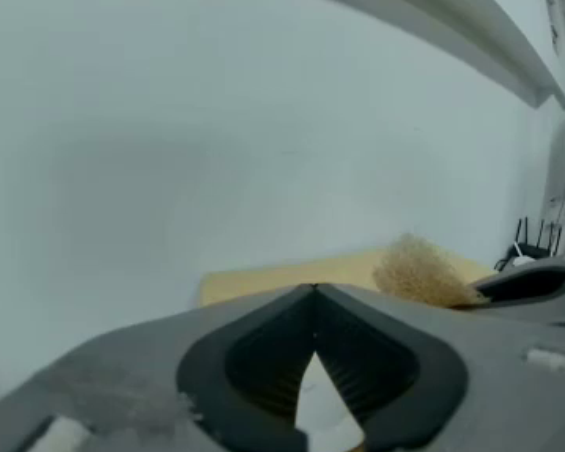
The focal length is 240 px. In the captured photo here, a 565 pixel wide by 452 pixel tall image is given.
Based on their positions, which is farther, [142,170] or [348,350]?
[142,170]

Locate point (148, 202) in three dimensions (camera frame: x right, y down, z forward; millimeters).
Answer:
(-225, -31, 378)

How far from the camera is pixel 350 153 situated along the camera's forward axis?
1.488 feet

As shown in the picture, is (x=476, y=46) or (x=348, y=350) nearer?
(x=348, y=350)

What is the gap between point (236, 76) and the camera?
33.7 centimetres

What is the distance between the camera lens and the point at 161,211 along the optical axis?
0.391 metres

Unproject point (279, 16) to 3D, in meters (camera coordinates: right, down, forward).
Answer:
(-0.013, -0.360, 0.310)

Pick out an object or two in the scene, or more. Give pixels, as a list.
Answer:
- plate (324,411)

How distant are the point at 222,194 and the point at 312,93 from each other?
0.248 m

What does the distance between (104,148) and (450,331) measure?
44.9 centimetres

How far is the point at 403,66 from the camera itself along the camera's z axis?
415 millimetres

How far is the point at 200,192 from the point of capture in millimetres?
400

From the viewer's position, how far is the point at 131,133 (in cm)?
32.7

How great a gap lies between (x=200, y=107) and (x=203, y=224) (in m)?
0.201

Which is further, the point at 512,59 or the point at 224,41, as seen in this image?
the point at 512,59

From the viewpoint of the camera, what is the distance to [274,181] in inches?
16.93

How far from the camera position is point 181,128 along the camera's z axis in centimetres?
34.8

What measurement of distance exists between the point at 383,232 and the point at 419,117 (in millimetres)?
297
